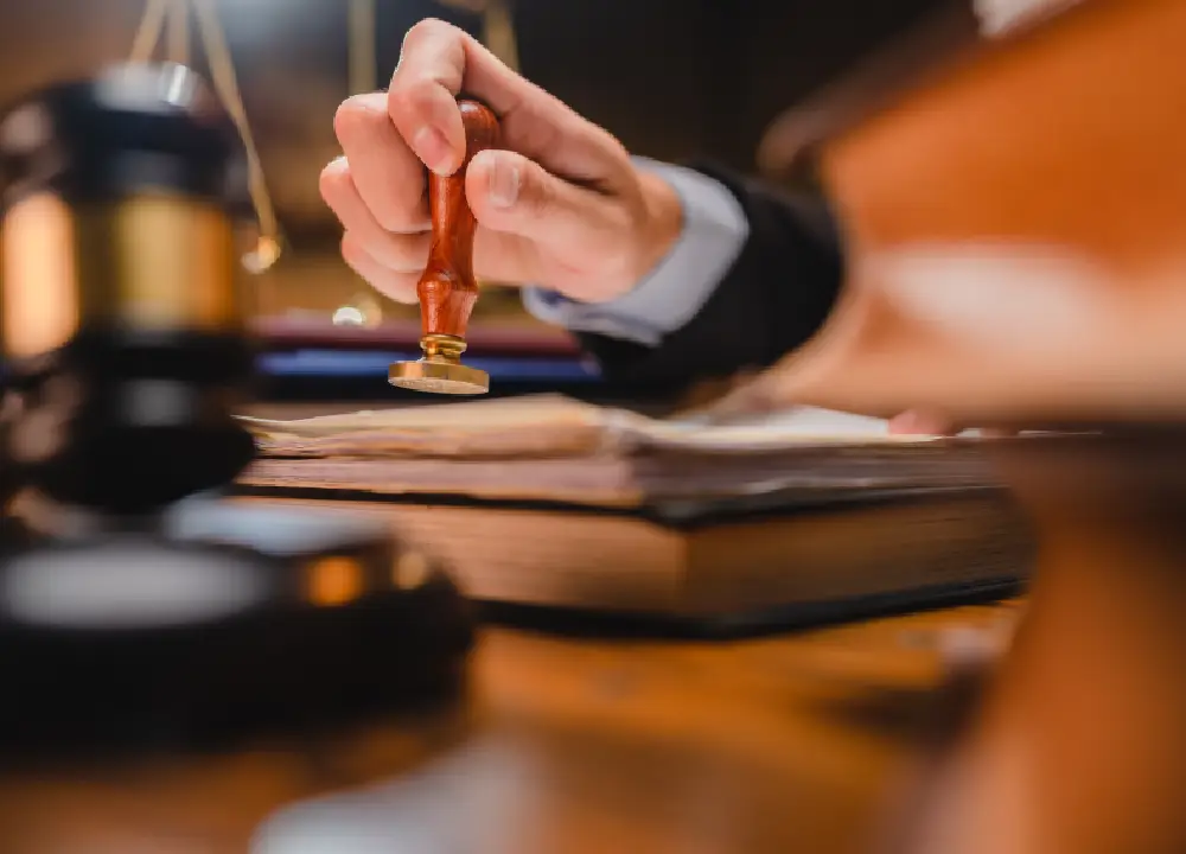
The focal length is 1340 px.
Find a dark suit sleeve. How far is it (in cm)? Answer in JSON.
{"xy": [744, 297], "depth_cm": 48.9}
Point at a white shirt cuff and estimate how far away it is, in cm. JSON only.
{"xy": [670, 276], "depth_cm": 44.7}
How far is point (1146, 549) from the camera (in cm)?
16.0
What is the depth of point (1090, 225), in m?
0.148
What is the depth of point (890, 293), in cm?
16.0
